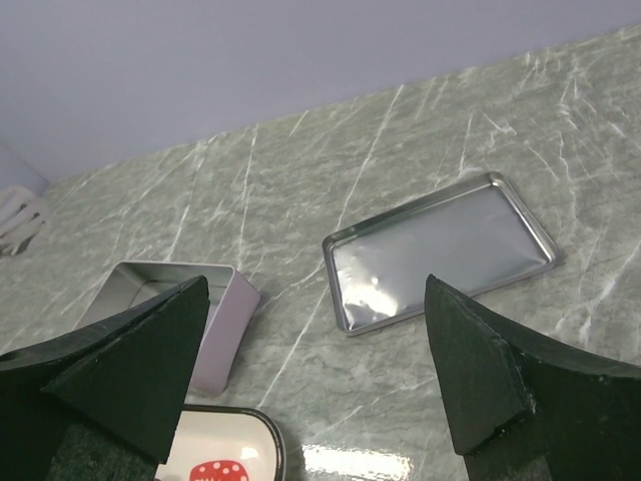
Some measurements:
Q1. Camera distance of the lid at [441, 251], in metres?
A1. Seen from the camera, the lid at [441, 251] lies at a depth of 0.37 m.

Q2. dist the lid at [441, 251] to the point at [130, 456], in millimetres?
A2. The real-world distance between the lid at [441, 251] and the point at [130, 456] is approximately 317 mm.

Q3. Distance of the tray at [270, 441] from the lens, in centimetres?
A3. The tray at [270, 441] appears at a camera distance of 30 cm.

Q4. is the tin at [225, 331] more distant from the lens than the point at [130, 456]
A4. Yes.

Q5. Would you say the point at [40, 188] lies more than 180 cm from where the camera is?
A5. No.

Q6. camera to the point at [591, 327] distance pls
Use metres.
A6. The range from the camera to the point at [591, 327] is 0.28 m.

